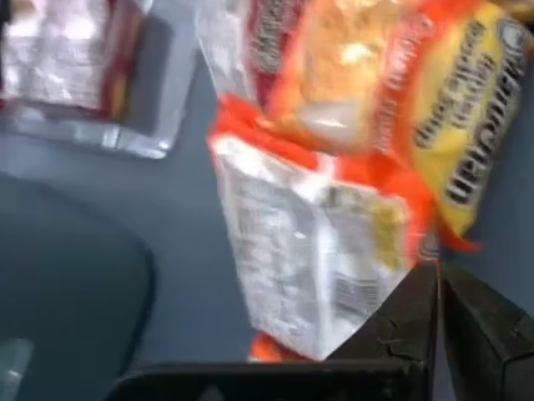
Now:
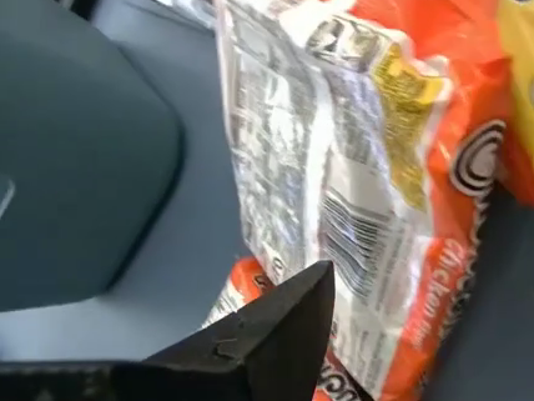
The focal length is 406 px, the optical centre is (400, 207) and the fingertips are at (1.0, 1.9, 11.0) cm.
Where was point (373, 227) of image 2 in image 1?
[373, 289]
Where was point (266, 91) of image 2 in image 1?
[270, 221]
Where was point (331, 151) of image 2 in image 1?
[334, 252]
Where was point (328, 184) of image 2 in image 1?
[336, 271]
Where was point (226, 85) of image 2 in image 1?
[231, 221]
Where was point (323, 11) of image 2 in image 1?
[320, 181]
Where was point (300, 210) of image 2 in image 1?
[313, 292]
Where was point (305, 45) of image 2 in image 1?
[313, 201]
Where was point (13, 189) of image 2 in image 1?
[31, 345]
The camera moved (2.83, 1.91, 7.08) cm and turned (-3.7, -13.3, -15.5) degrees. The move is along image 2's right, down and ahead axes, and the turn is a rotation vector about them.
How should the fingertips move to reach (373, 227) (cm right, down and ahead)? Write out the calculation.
Same point in image 1: (373, 289)
Lens distortion: small
With the camera's turn undone = (373, 289) rotated by (3.7, 13.3, 15.5) degrees = (449, 265)
Parallax in x = 449 - 373 = 76 px
Pixels from centre = 449 - 400 = 49 px
Depth = (focal length * move right - pixels from centre * move ahead) / parallax = (406 * 2.83 - 49 * 7.08) / 76 = (1148.98 - 346.92) / 76 = 802.06 / 76 = 10.6 cm
Right of the camera = (x - centre x) * depth / focal length = (373 - 400) * 10.6 / 406 = -0.7 cm
Down from the camera = (y - centre y) * depth / focal length = (227 - 207) * 10.6 / 406 = 0.5 cm
From the fingertips = (right, down, depth) - fingertips = (-0.7, 0.5, 10.6) - (1.0, 1.9, 11.0) = (-1.7, -1.4, -0.4) cm
Between the fingers? maybe
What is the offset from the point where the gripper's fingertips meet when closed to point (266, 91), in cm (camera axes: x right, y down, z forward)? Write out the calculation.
Same point in image 1: (270, 221)
Lens distortion: small
With the camera's turn undone = (270, 221) rotated by (3.7, 13.3, 15.5) degrees = (372, 174)
Parallax in x = 372 - 266 = 106 px
Pixels from centre = 372 - 400 = -28 px
Depth = (focal length * move right - pixels from centre * move ahead) / parallax = (406 * 2.83 - (-28) * 7.08) / 106 = (1148.98 - (-198.24)) / 106 = 1347.22 / 106 = 12.7 cm
Right of the camera = (x - centre x) * depth / focal length = (266 - 400) * 12.7 / 406 = -4.2 cm
Down from the camera = (y - centre y) * depth / focal length = (91 - 207) * 12.7 / 406 = -3.6 cm
From the fingertips = (right, down, depth) - fingertips = (-4.2, -3.6, 12.7) - (1.0, 1.9, 11.0) = (-5.2, -5.5, 1.7) cm
Between the fingers? no
